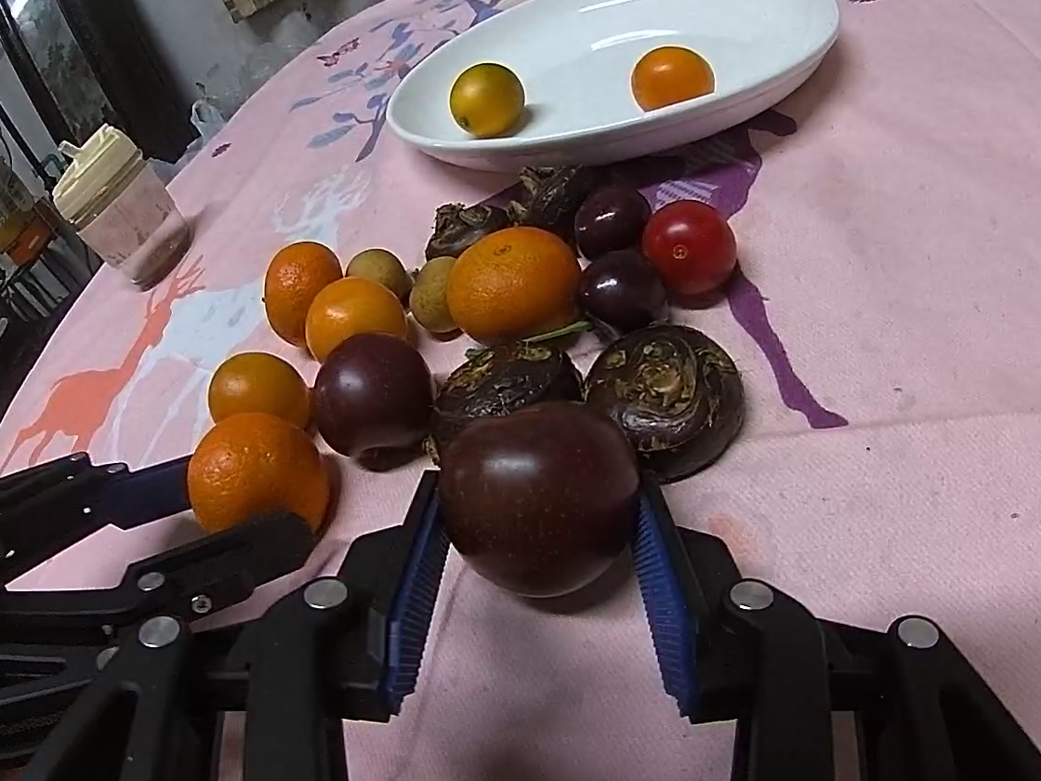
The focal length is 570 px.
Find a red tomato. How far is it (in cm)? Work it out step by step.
Location: (689, 244)
Opposite edges: (663, 205), (718, 286)
Apparent span = √((718 − 663)² + (286 − 205)²) = 98 px
Real span ≈ 2.9 cm
Depth = focal length × real span / apparent span = 570 × 2.9 / 98 = 16.9 cm
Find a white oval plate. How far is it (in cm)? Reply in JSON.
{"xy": [761, 25], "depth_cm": 28.2}
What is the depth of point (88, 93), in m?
1.194
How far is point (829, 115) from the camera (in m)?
0.215
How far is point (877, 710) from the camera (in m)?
0.058
